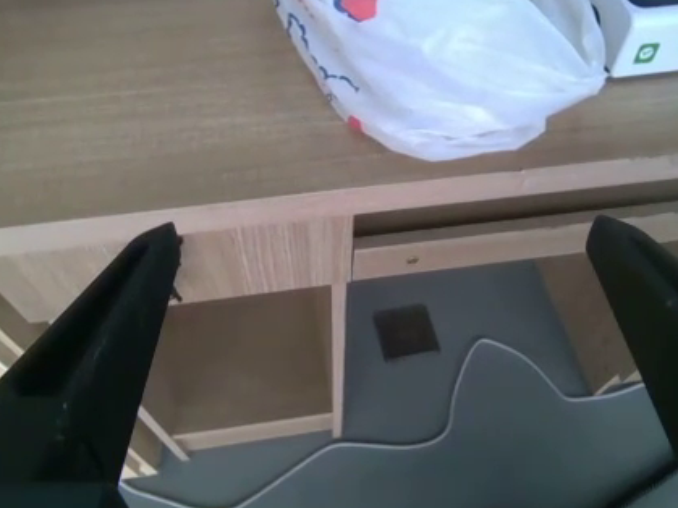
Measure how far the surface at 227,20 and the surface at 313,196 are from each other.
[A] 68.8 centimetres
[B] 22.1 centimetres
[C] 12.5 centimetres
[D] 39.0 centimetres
B
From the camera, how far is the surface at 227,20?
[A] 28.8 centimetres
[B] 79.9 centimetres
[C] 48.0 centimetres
C
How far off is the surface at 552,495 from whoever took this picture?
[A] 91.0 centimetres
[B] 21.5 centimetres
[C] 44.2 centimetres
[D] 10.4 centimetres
A
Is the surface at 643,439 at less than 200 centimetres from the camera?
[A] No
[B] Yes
B
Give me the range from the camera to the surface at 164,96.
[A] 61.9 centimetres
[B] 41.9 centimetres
B
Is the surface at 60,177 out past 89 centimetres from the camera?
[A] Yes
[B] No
B
